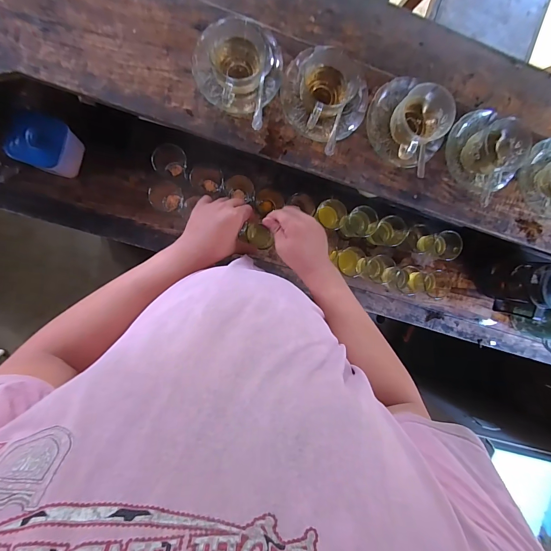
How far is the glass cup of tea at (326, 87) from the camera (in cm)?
49.4
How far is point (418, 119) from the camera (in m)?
0.469
